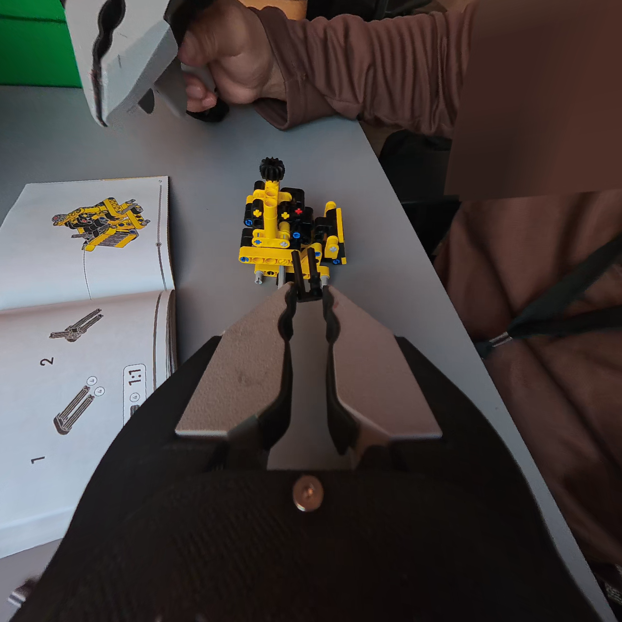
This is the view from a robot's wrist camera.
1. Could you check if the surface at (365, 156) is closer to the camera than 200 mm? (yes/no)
No
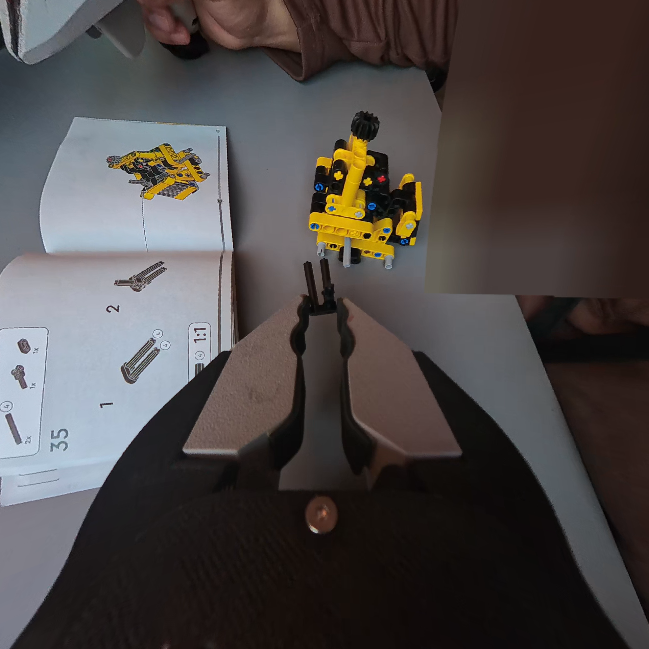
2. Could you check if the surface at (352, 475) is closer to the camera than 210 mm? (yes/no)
Yes
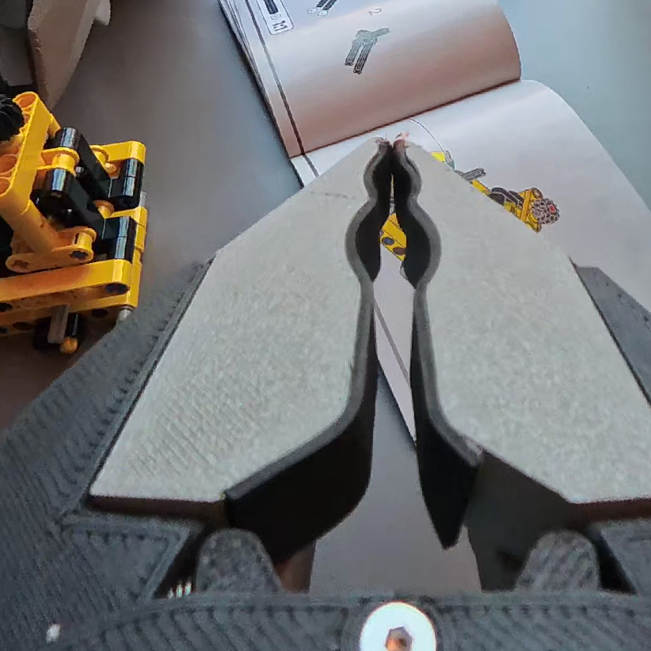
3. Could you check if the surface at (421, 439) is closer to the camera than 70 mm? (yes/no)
No
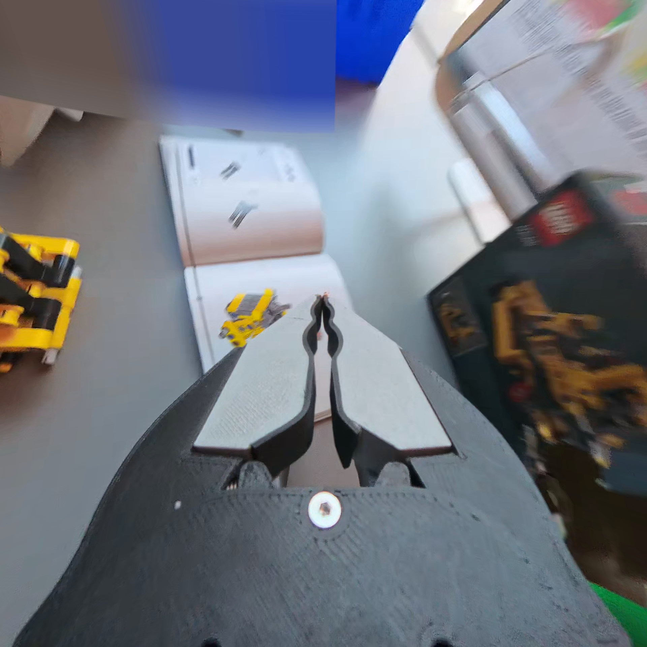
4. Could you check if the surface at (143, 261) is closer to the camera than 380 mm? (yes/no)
Yes
